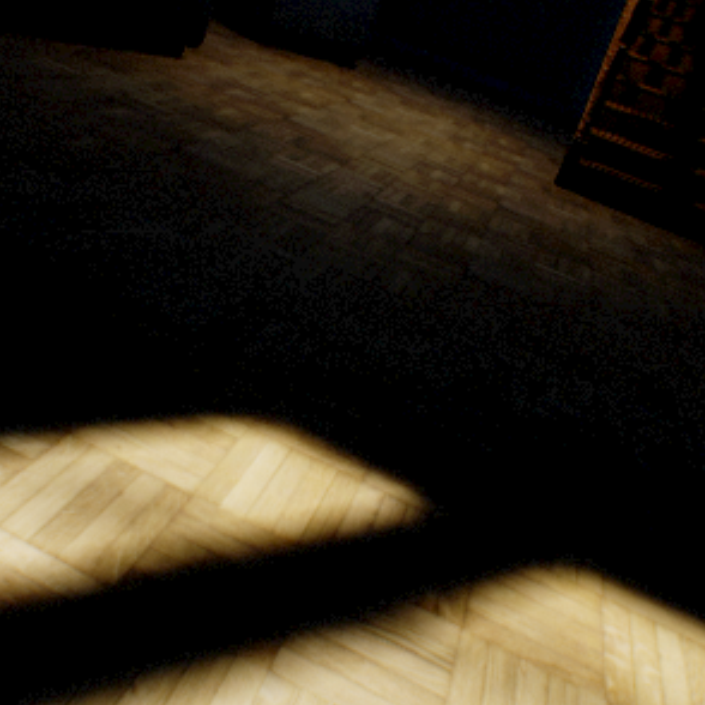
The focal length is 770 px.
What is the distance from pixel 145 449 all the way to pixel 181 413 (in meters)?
0.14

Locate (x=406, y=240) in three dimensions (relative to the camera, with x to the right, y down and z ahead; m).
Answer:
(0.21, -0.44, 2.96)

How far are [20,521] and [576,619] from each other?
96 cm

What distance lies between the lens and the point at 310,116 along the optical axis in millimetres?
4375

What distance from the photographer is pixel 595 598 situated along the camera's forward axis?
4.87 feet

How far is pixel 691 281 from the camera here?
155 inches

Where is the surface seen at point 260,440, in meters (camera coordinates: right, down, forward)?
(-0.19, 0.17, 1.55)

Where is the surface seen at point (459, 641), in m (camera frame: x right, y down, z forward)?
(0.17, 0.46, 1.27)

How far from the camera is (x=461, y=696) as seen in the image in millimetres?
1183

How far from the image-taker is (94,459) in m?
1.34

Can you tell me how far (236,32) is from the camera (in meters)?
6.34

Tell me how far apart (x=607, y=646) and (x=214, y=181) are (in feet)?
6.80

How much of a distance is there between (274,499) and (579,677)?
1.91ft

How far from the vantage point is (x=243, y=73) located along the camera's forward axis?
4.85 metres

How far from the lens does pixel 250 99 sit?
13.9 ft

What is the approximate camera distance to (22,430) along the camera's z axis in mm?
1341
